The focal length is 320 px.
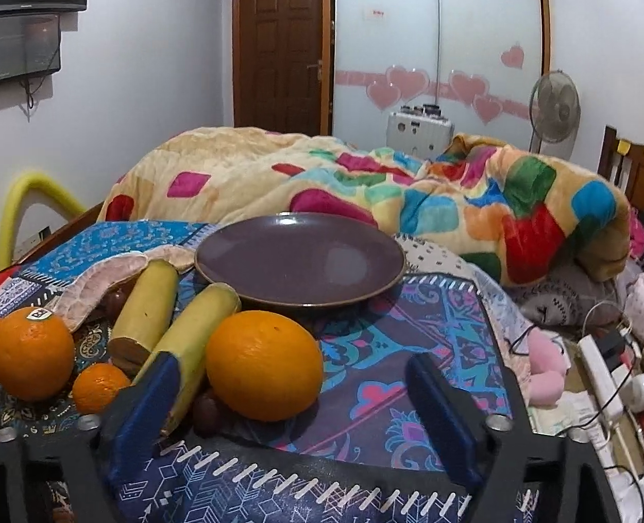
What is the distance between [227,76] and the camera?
2444 mm

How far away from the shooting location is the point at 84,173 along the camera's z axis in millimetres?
1194

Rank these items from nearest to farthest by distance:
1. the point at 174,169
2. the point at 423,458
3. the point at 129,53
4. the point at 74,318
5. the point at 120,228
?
the point at 423,458 < the point at 74,318 < the point at 120,228 < the point at 174,169 < the point at 129,53

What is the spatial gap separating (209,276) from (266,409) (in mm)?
136

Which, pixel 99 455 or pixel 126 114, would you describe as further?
pixel 126 114

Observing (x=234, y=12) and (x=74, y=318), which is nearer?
(x=74, y=318)

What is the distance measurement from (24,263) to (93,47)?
130.3 cm

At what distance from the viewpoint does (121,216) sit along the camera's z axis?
2.194 feet

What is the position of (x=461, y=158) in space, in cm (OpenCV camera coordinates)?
(51.9, -37.8, 105.1)

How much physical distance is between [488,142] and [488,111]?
111.5 cm

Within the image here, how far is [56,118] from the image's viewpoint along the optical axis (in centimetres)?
93.5

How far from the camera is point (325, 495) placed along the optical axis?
118 millimetres

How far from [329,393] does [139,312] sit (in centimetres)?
13.2

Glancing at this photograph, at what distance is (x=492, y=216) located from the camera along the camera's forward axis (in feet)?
1.819

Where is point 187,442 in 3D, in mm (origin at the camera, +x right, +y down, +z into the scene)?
(-67, 93, 134)

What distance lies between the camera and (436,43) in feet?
5.281

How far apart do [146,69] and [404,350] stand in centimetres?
208.0

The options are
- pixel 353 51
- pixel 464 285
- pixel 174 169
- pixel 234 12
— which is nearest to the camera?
pixel 464 285

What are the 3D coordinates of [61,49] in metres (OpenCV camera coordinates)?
(-1.119, -0.985, 0.811)

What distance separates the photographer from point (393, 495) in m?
0.119

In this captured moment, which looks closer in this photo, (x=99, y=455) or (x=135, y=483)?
(x=99, y=455)

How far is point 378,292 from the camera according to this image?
0.766 feet

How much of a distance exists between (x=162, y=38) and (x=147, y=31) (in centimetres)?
17.7
